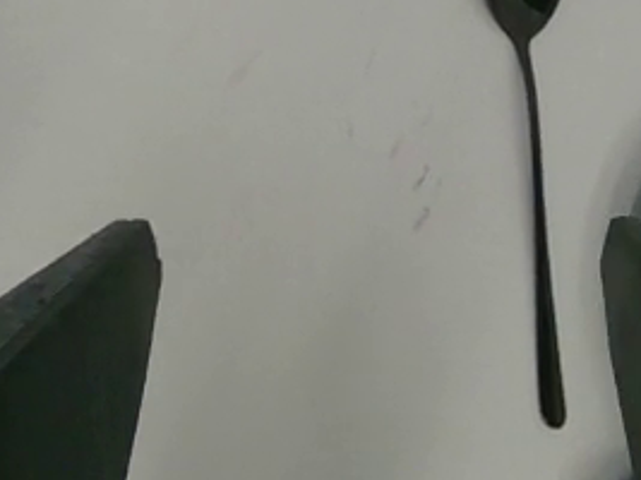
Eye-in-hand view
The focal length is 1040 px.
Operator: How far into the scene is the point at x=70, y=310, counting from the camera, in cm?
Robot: 11.0 cm
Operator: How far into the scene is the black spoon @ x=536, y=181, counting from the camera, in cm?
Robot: 41.7 cm
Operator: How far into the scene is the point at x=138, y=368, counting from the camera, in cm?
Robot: 14.0 cm
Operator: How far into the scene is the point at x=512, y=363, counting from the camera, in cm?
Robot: 40.0 cm
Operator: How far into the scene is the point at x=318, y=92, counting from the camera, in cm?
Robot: 39.2 cm
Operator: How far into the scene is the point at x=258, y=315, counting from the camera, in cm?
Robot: 36.9 cm
